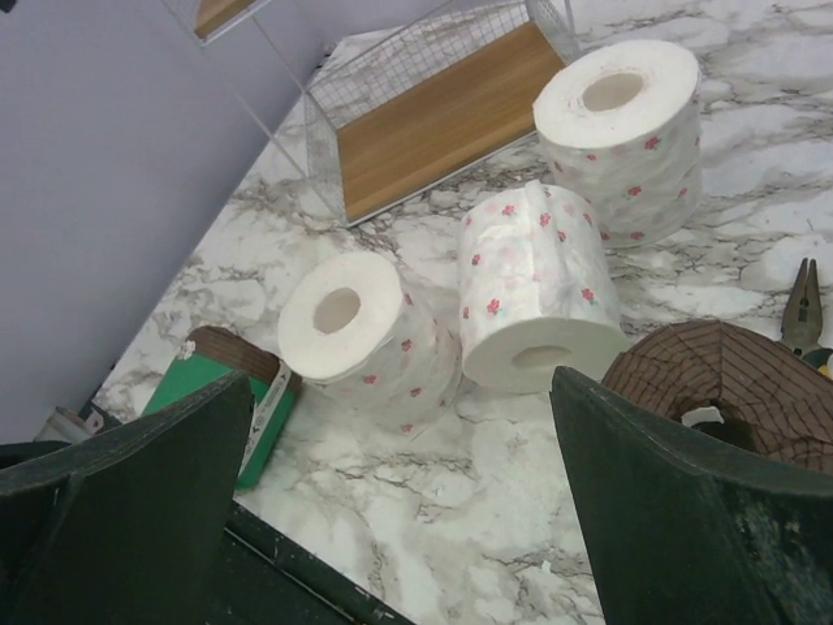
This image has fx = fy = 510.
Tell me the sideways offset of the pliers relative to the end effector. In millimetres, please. It's 254 millimetres right.
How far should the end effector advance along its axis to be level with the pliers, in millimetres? Looks like 125 millimetres.
